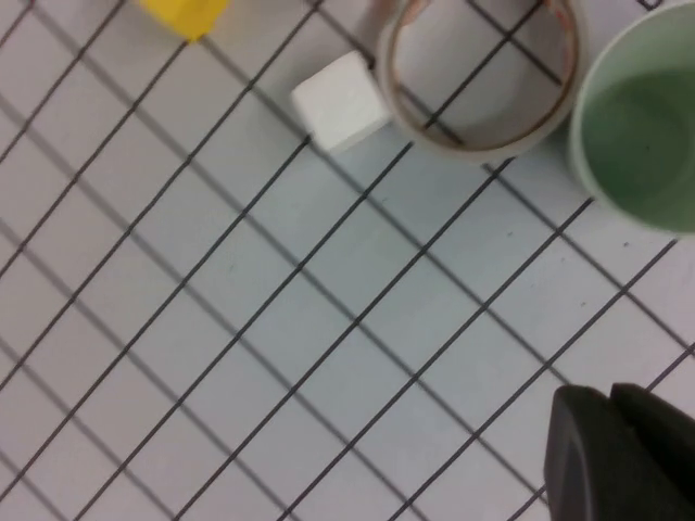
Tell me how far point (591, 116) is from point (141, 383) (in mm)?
263

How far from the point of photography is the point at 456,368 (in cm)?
32.1

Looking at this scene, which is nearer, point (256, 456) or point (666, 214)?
point (666, 214)

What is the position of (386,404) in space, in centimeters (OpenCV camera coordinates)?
(1.8, 6.8, 32.8)

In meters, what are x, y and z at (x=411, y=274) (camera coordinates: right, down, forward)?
(0.030, 0.003, 0.322)

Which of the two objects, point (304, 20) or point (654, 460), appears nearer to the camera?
point (654, 460)

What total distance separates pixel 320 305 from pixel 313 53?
124 millimetres

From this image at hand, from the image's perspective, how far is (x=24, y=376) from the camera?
0.370 meters

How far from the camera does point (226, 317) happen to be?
1.124ft

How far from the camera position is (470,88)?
312 millimetres

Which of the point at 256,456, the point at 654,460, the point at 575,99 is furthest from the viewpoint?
the point at 256,456

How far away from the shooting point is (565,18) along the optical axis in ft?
0.941

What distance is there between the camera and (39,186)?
1.181 feet

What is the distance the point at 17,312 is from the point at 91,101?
4.84 inches

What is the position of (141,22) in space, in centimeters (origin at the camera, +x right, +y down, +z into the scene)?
(-10.7, -12.6, 34.3)

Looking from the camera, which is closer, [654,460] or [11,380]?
[654,460]

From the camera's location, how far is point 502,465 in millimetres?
320

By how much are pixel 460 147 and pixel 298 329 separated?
0.121 m

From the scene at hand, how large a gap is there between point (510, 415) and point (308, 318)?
109 millimetres

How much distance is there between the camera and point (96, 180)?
0.353 meters

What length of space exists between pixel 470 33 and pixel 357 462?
0.709 ft

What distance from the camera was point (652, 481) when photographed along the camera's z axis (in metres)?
0.081

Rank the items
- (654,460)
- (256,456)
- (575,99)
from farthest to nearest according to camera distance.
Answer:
(256,456) → (575,99) → (654,460)
